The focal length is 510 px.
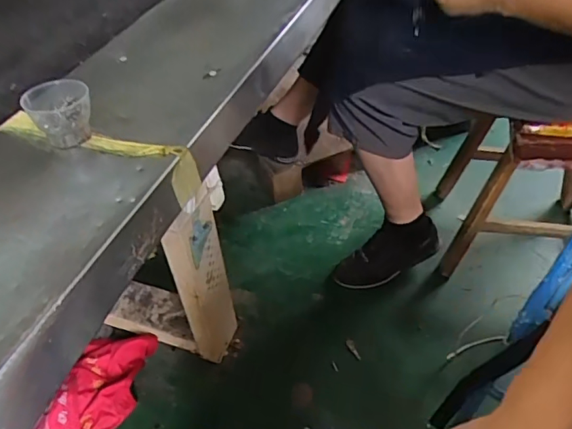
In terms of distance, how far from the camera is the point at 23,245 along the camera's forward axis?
433 millimetres

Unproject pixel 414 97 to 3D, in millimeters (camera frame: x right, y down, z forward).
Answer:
(228, -207, 895)

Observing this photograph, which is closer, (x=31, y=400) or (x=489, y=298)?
(x=31, y=400)

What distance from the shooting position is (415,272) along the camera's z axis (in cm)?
121.3

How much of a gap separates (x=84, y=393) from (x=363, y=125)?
2.569ft

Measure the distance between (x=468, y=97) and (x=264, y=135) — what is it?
63.6cm

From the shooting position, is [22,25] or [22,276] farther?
[22,25]

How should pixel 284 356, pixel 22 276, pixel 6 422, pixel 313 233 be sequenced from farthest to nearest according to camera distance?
1. pixel 313 233
2. pixel 284 356
3. pixel 22 276
4. pixel 6 422

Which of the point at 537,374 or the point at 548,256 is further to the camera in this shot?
the point at 548,256

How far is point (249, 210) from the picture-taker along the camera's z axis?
1.473m

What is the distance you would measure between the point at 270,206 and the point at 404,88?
2.179ft

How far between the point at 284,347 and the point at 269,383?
0.281 feet

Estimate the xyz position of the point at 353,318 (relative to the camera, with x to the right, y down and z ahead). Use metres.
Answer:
(0.154, 0.238, 1.161)

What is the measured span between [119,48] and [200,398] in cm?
71.4

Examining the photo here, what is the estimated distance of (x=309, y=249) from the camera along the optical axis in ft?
4.364

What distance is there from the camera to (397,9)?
0.991 meters

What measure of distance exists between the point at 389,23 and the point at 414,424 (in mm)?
775

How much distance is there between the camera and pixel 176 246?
31.84 inches

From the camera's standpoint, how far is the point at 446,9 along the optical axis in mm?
759

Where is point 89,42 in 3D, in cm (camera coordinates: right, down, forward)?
(-30.3, -26.5, 78.1)

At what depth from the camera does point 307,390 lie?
105.2 centimetres

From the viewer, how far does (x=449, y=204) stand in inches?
54.59

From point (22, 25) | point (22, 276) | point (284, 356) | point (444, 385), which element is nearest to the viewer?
point (22, 276)
